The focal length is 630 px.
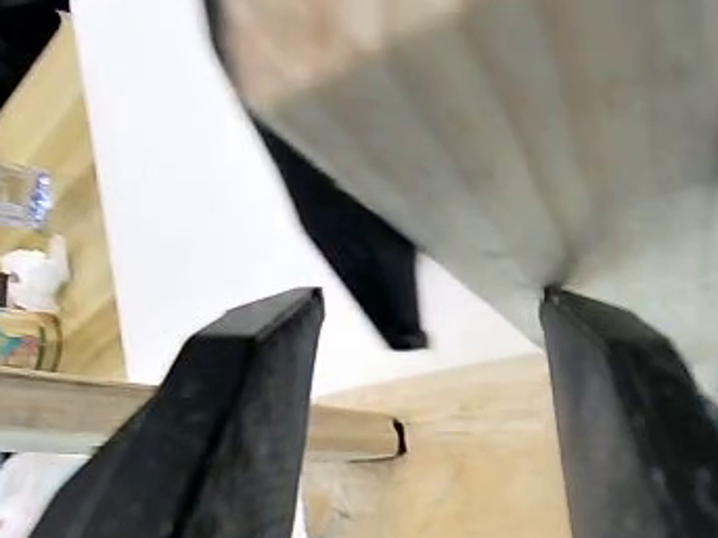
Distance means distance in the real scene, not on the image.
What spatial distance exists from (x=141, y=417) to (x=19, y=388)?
0.400ft

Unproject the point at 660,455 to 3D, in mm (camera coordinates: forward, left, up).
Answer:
(59, -29, -18)

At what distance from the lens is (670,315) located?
0.11 metres

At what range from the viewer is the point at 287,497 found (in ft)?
0.28

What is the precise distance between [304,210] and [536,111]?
0.03 metres

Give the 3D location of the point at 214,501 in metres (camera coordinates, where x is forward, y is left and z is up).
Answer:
(0.063, 0.014, -0.022)

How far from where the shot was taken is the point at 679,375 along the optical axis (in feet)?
0.21

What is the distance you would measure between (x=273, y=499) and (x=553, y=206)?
50mm

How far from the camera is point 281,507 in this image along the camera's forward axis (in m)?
0.08

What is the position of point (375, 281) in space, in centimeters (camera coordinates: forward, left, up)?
(8.8, -0.2, -0.2)

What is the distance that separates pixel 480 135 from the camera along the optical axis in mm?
65

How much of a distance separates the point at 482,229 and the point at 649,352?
2.7 cm

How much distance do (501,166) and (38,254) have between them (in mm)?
587

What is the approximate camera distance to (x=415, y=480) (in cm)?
27.5

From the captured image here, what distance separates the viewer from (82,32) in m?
0.62

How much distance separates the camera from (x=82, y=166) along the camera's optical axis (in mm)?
586

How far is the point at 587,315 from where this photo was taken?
0.07 m

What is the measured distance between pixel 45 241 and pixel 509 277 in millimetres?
608
